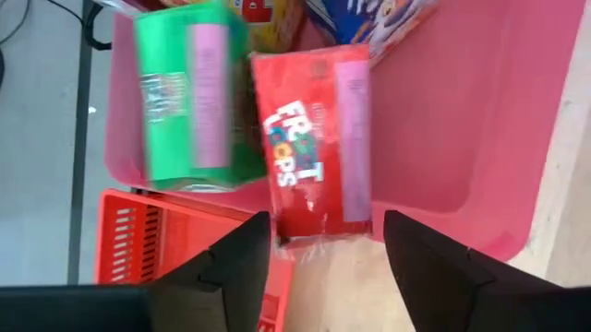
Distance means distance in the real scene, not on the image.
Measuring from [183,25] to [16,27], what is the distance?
200.0 centimetres

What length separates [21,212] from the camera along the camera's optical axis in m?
1.541

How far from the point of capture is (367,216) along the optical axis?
3.95 inches

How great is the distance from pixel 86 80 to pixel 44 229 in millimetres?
794

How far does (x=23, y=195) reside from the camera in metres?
1.527

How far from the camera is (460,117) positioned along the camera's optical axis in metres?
0.196

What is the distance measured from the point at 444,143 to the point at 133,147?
22.3cm

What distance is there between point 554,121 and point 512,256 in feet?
0.334

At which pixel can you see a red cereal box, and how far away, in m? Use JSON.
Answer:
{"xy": [319, 148], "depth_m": 0.098}

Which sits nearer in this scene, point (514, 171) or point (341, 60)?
point (341, 60)

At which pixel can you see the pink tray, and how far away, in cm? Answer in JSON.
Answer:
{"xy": [462, 121], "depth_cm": 19.7}

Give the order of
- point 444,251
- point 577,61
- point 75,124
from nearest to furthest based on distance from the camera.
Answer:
point 444,251 < point 577,61 < point 75,124

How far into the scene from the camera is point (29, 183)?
4.950 feet

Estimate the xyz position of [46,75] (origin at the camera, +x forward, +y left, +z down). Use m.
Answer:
(1.415, 1.202, -0.450)

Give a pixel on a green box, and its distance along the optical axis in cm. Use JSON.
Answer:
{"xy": [189, 96], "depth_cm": 9.6}

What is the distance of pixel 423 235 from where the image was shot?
0.271ft

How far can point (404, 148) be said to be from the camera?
20.8 centimetres

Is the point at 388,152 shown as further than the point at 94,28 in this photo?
No

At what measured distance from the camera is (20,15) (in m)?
1.426

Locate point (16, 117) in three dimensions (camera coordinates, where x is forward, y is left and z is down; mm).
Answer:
(1495, 1423, -261)
